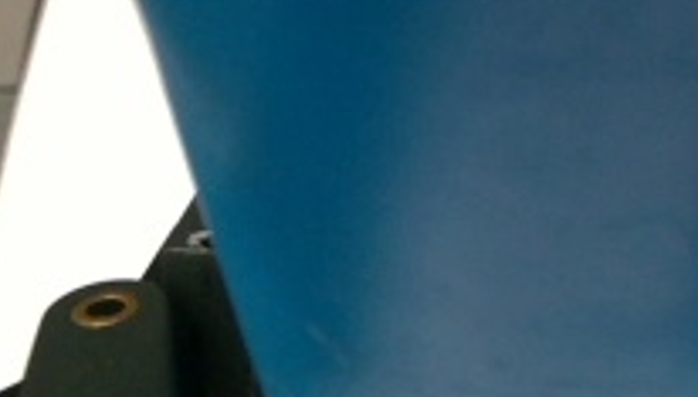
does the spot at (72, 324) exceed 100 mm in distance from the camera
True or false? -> False
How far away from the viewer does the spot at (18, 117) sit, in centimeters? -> About 31.0 cm.
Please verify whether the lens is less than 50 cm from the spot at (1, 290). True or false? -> True
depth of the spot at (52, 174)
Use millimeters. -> Roughly 295 mm from the viewpoint.
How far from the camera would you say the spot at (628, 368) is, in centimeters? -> Estimated at 5.8 cm.
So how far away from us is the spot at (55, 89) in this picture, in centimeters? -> About 31.8 cm from the camera.
